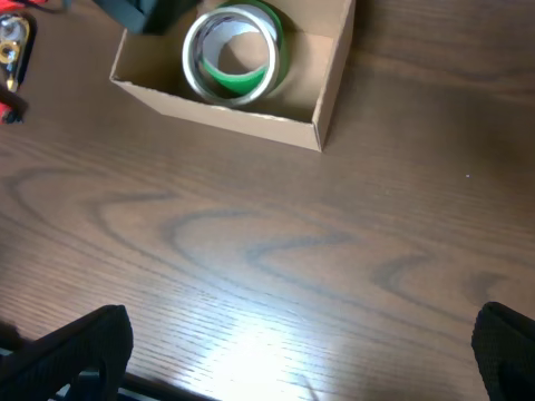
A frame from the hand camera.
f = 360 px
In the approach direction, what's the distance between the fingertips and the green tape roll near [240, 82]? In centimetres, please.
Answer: 30.9
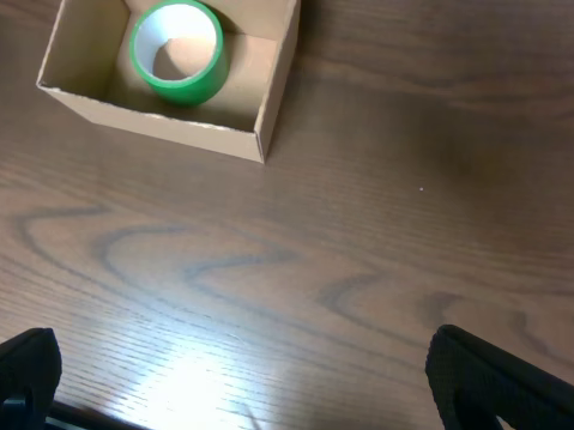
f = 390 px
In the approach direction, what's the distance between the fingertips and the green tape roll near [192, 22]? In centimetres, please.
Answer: 36.6
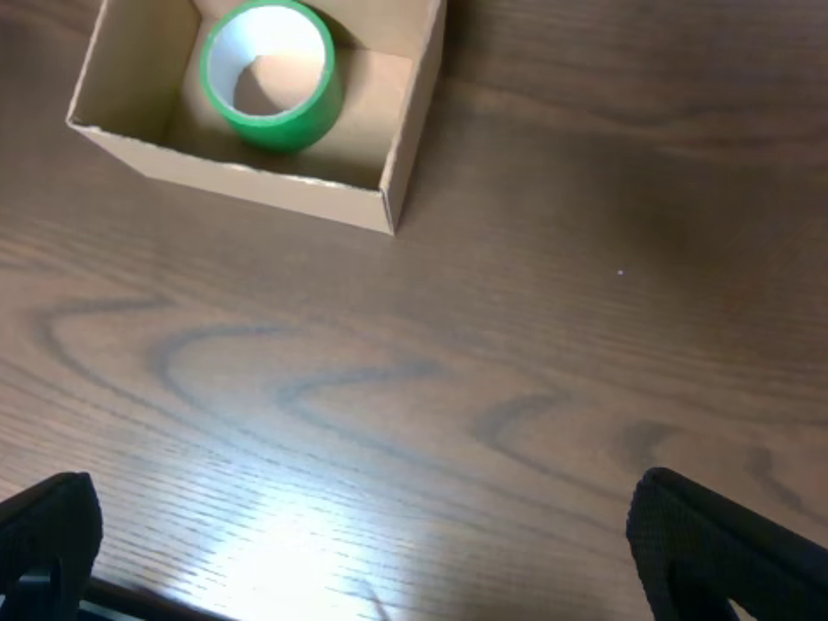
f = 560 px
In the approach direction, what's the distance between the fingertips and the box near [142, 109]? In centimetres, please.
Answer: 32.9
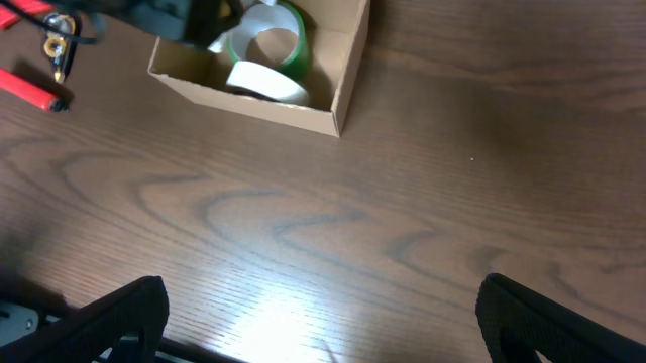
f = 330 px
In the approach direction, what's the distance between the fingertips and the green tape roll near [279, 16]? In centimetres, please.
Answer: 34.8
